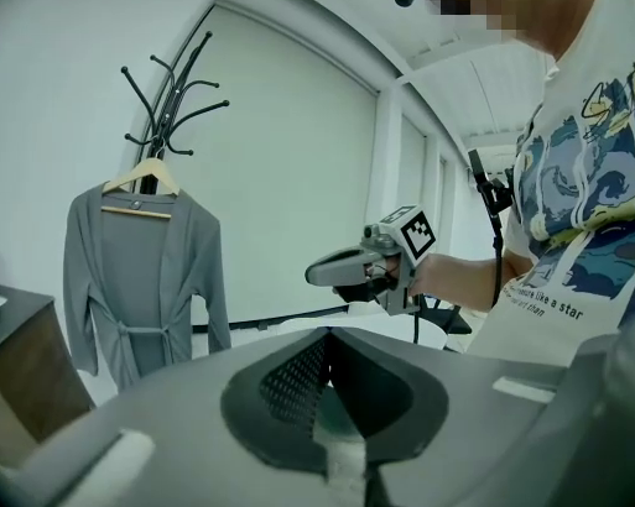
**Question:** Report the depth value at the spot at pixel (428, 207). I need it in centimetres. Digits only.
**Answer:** 191.2

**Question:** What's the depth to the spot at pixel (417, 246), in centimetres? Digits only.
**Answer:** 22.8

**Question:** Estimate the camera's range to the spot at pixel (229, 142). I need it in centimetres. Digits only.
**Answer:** 83.0

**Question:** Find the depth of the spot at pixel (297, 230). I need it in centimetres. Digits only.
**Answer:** 117.0

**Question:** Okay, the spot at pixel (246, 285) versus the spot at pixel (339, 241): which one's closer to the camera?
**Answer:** spot at pixel (246, 285)

